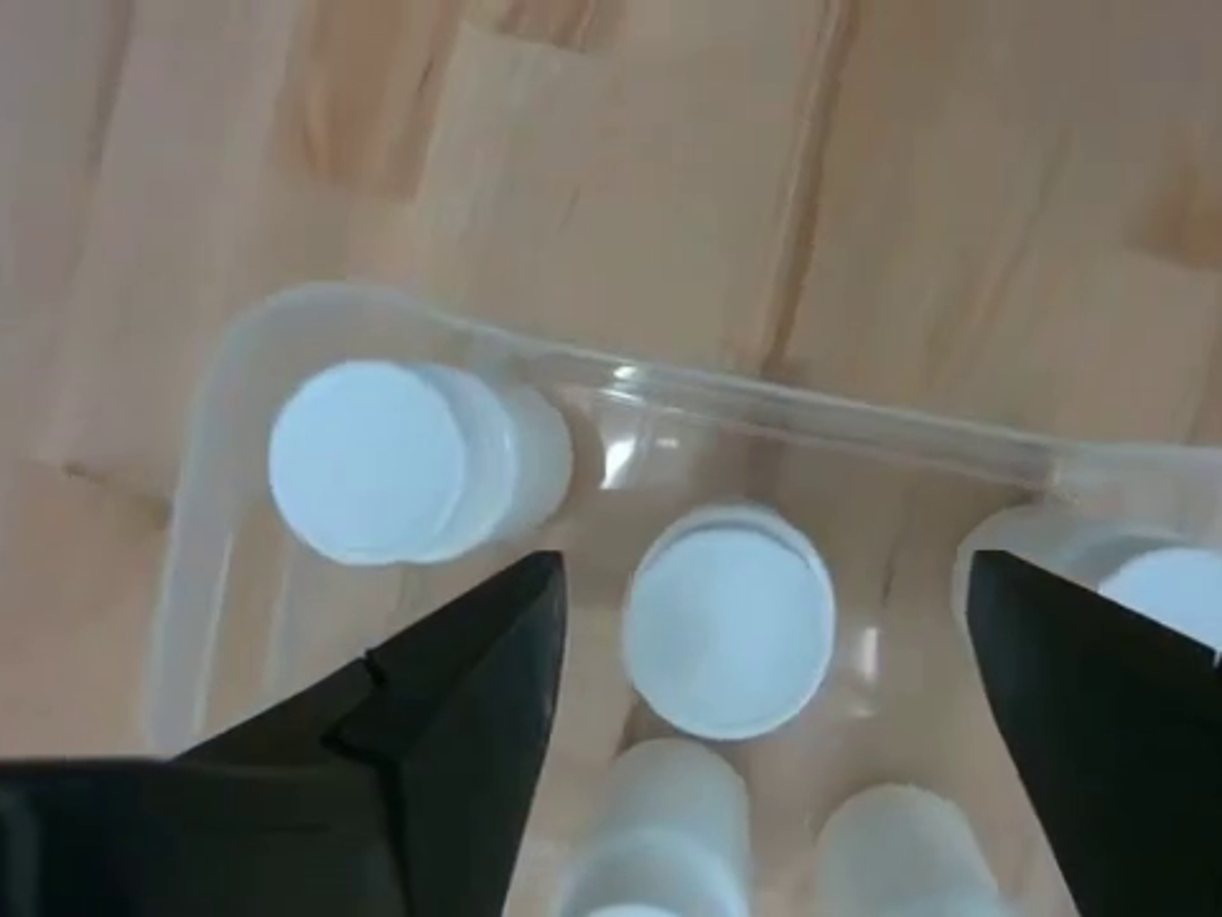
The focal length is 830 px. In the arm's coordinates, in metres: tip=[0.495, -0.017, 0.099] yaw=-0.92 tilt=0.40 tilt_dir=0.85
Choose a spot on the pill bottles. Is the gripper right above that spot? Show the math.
Pill bottles: at (726, 625)
Where the gripper would land: (783, 573)
Gap right in the picture ≈ -0.009 m
Gap up in the picture ≈ -0.009 m
Picture right, in the arm's axes = (cos(yaw), sin(yaw)) = (cos(-0.92), sin(-0.92)) = (0.606, -0.796)
Picture up, in the arm's axes = (-sin(yaw), cos(yaw)) = (0.796, 0.606)
Move = gap right × picture right + gap up × picture up = -0.009 × (0.606, -0.796) + (-0.009) × (0.796, 0.606) = (-0.013, 0.002) m
New position = tip + move = (0.495, -0.017) + (-0.013, 0.002) = (0.482, -0.015) m
Length of the move = √((-0.013)² + 0.002²) = 0.013 m
Lined up (within 0.02 m)? 0.013 < 0.02, so yes
